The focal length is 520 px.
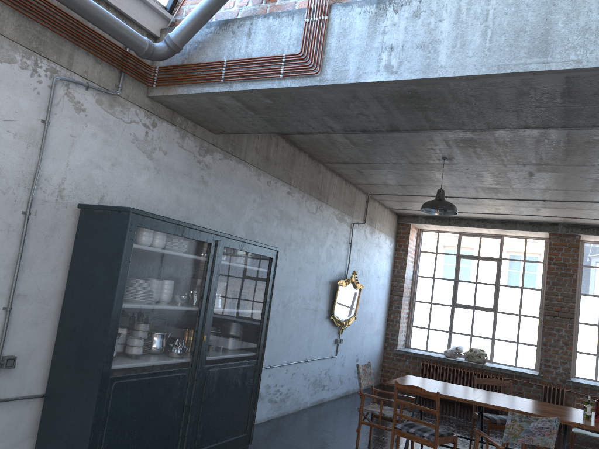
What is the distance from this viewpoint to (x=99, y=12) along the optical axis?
12.9 ft

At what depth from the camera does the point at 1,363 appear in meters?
3.69

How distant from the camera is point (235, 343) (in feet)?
17.6

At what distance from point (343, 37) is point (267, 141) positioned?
2893 mm

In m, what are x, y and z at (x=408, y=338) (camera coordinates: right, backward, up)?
(2.57, -12.30, -2.71)

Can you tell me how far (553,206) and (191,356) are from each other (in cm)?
712

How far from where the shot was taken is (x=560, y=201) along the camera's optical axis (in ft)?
28.6

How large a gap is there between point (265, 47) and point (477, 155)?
3.64m

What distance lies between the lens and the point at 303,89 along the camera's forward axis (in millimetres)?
4112

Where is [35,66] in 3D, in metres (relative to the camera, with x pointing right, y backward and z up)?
(-1.94, -3.80, 1.16)

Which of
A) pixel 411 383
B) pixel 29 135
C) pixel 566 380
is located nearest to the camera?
pixel 29 135

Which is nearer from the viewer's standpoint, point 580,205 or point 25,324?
point 25,324

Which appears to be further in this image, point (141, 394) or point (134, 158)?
point (134, 158)

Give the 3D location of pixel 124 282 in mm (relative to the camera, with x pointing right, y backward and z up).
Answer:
(-1326, -3927, -441)

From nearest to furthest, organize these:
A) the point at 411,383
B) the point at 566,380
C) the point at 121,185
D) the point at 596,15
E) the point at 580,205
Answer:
the point at 596,15 → the point at 121,185 → the point at 411,383 → the point at 580,205 → the point at 566,380

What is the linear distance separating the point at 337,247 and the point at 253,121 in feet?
14.1

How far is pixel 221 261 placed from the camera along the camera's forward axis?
506 centimetres

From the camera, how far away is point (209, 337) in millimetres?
4967

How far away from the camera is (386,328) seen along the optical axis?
11.9 metres

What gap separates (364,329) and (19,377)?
761 cm

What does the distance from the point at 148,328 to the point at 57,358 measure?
27.5 inches

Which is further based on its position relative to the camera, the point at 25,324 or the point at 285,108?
the point at 285,108

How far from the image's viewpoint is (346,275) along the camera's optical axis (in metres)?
9.48
